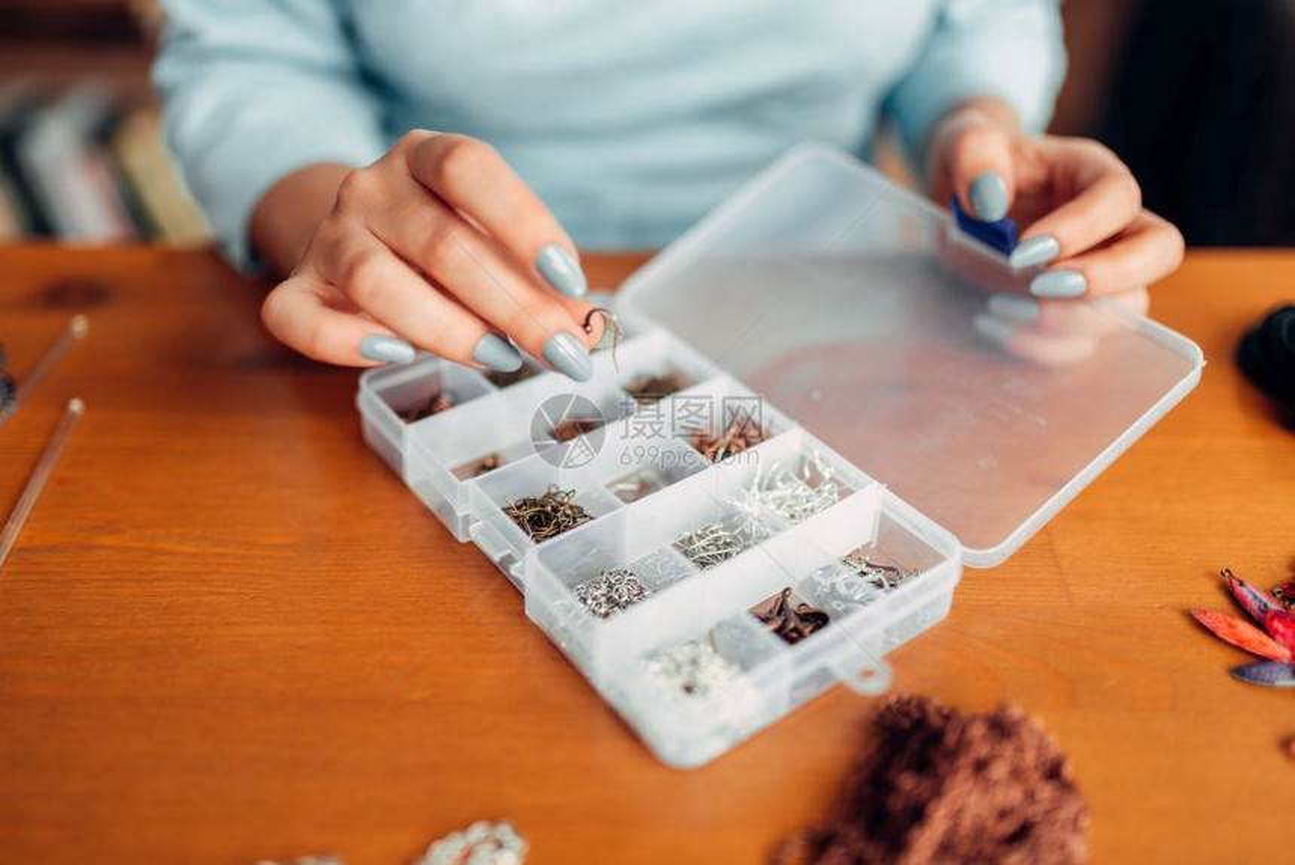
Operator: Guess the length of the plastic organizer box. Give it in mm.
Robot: 201
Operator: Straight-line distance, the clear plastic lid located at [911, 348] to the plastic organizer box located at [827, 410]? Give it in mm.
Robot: 38
